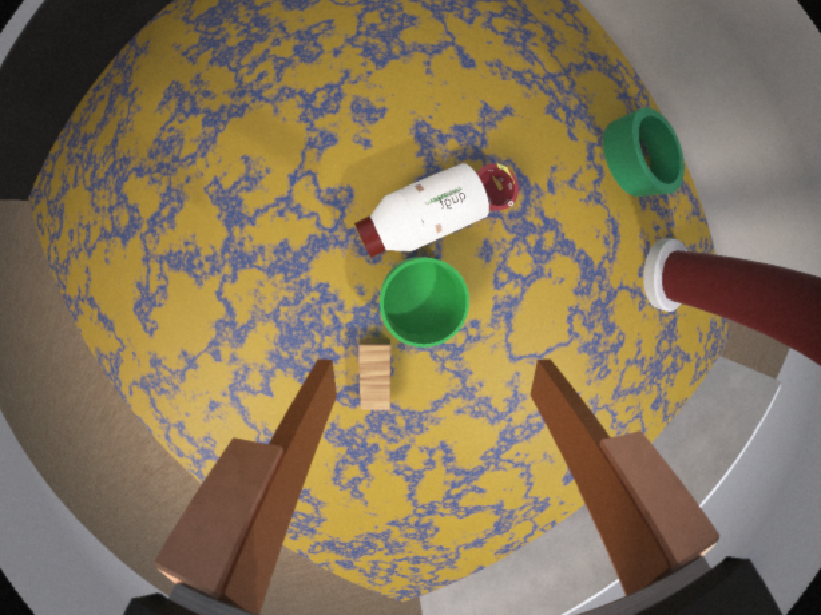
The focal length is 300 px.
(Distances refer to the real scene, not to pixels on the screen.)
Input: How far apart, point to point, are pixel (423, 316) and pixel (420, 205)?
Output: 96 millimeters
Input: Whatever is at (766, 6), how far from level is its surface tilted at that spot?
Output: 90 deg
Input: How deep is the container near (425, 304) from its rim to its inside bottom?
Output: 26 millimeters
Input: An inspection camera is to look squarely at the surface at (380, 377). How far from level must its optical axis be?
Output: 90 deg
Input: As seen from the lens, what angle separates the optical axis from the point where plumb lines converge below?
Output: 13 deg
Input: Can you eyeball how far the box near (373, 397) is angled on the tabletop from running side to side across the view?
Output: 88 deg
